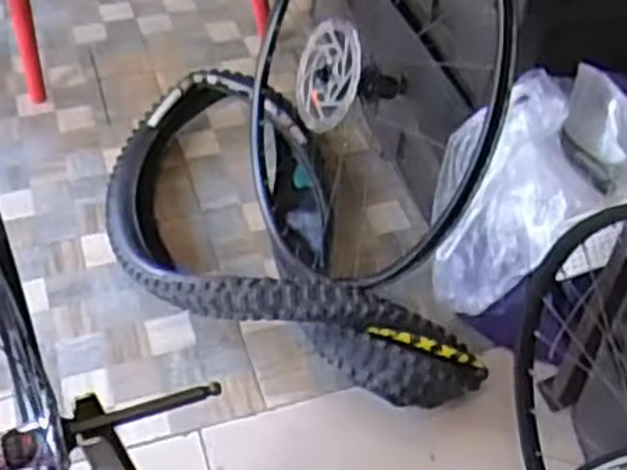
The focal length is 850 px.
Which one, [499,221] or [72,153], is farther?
[72,153]

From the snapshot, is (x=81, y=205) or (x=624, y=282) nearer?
(x=624, y=282)

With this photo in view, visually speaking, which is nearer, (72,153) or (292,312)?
(292,312)

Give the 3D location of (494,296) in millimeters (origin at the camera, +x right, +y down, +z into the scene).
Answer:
(236, 81, 1107)

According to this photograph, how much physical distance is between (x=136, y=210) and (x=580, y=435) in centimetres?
73.9

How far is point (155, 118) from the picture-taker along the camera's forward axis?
148.9cm

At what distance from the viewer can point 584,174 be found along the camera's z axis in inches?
43.54

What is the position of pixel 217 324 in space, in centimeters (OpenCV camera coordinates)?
(-14.3, 13.4, 126.9)

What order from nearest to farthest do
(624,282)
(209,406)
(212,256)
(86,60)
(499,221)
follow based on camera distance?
(624,282) → (499,221) → (209,406) → (212,256) → (86,60)

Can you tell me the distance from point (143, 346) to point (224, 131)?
0.503 m

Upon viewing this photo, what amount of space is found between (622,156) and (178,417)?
0.682m

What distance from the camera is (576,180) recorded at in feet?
3.466

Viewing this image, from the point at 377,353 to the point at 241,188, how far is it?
491 mm

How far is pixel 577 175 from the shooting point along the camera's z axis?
41.82 inches

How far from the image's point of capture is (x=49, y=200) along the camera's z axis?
4.677ft

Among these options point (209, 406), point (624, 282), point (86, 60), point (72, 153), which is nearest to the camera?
point (624, 282)

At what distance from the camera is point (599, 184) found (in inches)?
44.11

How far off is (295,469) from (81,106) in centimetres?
84.8

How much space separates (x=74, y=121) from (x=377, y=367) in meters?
0.791

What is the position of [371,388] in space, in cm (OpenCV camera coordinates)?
(7.7, 20.2, 111.9)

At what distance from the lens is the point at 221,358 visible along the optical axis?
4.050 ft

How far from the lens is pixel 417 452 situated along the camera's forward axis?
3.732ft

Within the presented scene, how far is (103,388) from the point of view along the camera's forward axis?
3.967ft
